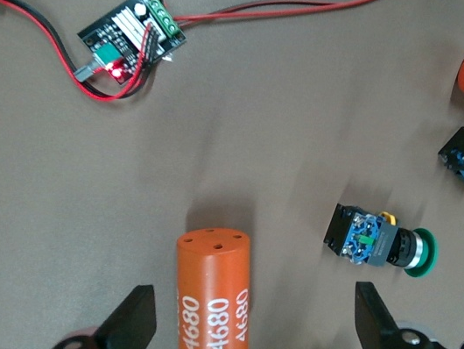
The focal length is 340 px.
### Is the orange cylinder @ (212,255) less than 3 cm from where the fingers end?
no

